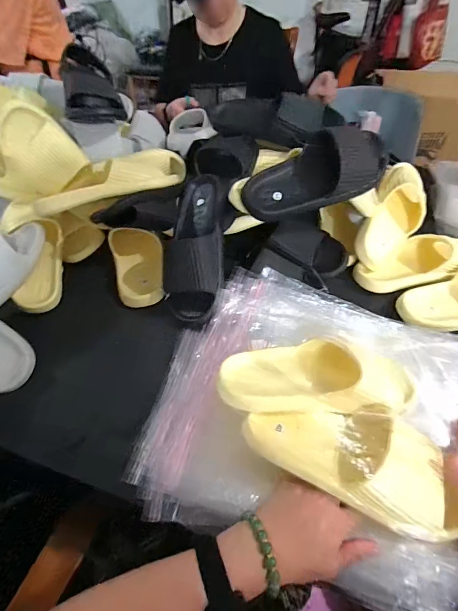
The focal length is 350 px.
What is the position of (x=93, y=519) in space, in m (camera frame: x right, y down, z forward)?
(-0.196, 0.310, 0.506)

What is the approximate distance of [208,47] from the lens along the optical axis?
3.520ft

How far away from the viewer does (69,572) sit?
0.475m

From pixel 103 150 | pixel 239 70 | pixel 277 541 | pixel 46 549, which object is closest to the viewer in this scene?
pixel 277 541

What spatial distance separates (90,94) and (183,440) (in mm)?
636

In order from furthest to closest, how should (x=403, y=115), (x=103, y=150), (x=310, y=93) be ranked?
(x=403, y=115), (x=310, y=93), (x=103, y=150)

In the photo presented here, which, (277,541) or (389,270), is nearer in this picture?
(277,541)

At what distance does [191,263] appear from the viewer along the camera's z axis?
1.874 feet

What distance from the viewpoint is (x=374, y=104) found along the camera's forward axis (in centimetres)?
152.3

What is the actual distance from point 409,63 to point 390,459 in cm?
266.1

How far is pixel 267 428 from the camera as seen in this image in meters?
0.410

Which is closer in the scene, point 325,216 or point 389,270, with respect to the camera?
point 389,270

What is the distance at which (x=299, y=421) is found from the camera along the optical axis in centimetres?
41.4

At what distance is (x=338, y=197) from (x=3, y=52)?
123.4cm

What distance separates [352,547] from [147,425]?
27.0cm

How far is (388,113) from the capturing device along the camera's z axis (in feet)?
4.961

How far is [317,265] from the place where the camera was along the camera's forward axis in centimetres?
62.5

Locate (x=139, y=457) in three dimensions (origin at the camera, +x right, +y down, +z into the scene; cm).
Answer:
(-11.1, 18.7, 42.9)

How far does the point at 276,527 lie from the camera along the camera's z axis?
35.0cm

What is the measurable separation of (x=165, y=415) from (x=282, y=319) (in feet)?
0.716

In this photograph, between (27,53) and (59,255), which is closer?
(59,255)

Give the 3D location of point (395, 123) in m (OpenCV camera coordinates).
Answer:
(0.723, -0.790, 1.517)

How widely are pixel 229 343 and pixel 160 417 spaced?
0.143 meters
